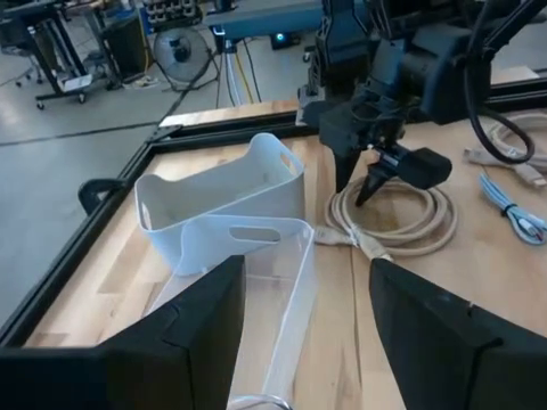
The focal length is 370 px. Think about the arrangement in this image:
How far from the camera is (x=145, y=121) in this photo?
3.122m

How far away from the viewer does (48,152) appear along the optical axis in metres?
2.997

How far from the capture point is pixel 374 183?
0.438 m

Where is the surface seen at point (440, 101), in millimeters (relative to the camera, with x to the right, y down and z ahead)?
(144, -89, 318)

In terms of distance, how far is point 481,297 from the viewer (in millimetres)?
342

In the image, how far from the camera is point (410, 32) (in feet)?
1.104

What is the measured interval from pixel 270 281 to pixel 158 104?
10.894 feet

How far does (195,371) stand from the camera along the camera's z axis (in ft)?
0.206

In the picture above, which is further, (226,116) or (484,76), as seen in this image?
(226,116)

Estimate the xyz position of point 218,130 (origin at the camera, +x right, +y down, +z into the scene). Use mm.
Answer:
(-111, -150, 745)

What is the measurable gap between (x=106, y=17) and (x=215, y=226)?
4.539 meters

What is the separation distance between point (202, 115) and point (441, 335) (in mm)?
811

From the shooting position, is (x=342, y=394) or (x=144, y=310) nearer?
(x=342, y=394)

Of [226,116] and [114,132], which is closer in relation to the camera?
[226,116]

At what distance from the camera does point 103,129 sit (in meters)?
3.159

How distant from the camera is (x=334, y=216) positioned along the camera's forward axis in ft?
1.545

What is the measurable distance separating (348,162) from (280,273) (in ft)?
0.511

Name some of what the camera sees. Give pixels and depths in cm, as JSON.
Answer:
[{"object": "coil", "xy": [397, 216], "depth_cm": 45.7}]
